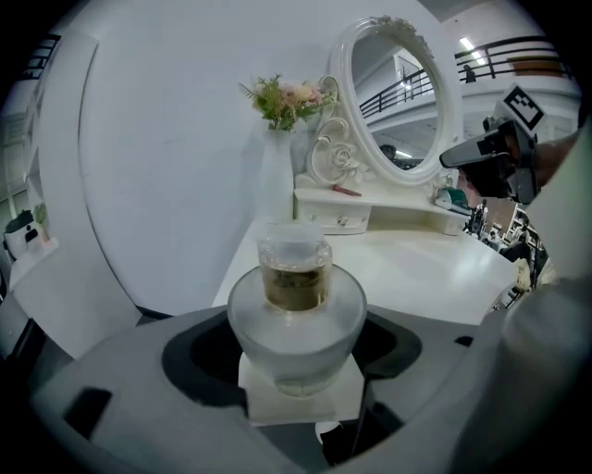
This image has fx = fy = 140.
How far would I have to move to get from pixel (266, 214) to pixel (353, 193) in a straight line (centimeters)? 23.8 centimeters
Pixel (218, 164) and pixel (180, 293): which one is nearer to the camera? pixel (218, 164)
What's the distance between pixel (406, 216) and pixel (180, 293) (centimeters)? 102.4 centimeters
